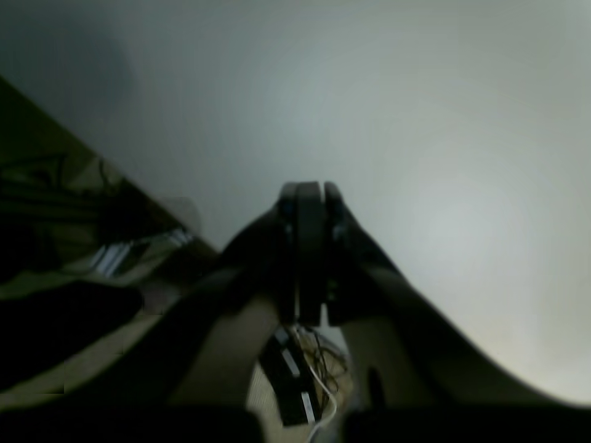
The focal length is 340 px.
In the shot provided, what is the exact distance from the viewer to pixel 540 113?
0.752 feet

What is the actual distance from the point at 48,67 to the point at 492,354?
13.47 inches

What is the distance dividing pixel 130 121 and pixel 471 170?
22.8 centimetres

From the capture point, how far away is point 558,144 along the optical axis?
228 mm

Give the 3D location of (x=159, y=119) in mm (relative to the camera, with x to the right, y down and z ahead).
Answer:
(-87, -66, 218)

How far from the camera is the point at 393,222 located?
223mm

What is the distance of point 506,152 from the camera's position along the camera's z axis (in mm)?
227

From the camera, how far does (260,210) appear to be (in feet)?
0.729

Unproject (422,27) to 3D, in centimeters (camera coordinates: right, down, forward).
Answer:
(9.0, -13.7, 23.4)

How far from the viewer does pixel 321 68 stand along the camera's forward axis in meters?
0.230

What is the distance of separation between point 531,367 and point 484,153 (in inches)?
5.87

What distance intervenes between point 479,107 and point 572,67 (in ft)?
0.254

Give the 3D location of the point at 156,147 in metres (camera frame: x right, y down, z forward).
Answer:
(-0.088, -0.047, 0.217)

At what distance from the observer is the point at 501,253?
0.222 m

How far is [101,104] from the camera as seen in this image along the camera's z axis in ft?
0.702

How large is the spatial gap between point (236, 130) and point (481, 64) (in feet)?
0.586

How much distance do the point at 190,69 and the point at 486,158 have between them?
20.8cm

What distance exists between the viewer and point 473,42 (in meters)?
0.233
